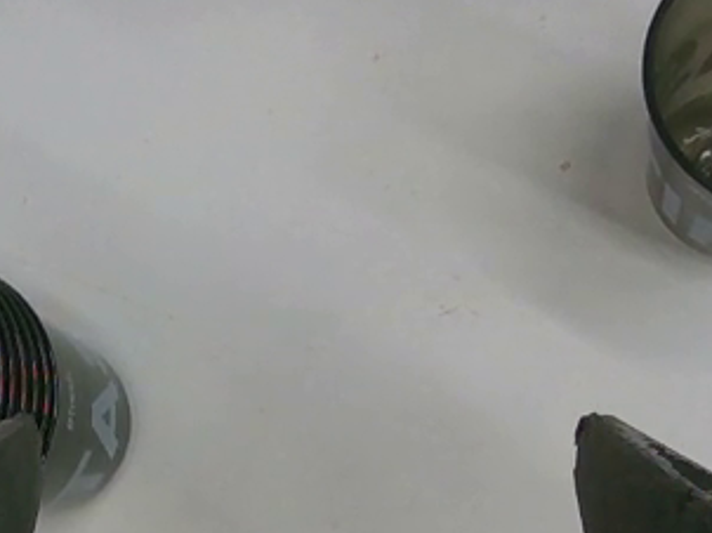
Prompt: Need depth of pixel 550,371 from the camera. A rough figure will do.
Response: About 33 centimeters.

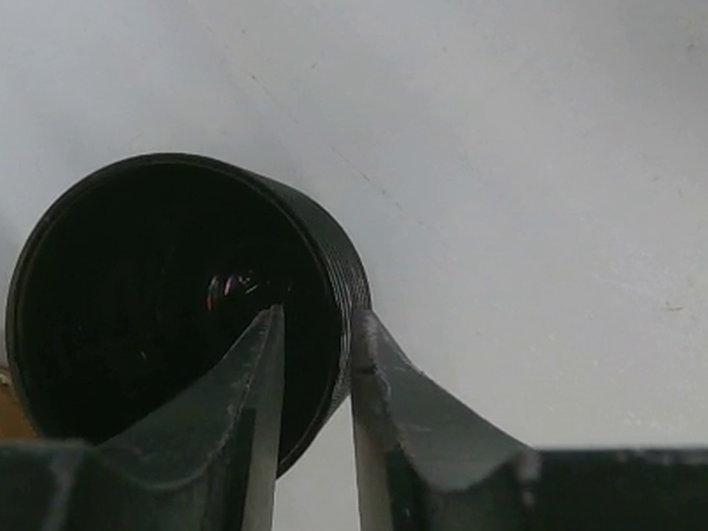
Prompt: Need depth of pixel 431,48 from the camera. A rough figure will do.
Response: About 30 centimeters.

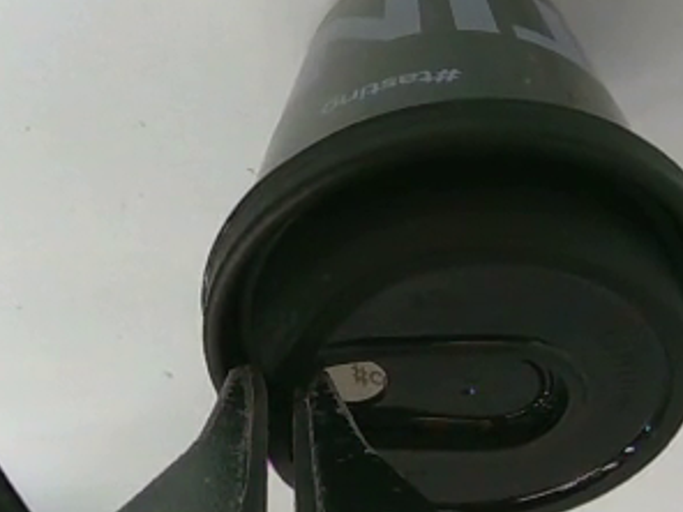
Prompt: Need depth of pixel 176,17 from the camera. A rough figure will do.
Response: About 23 centimeters.

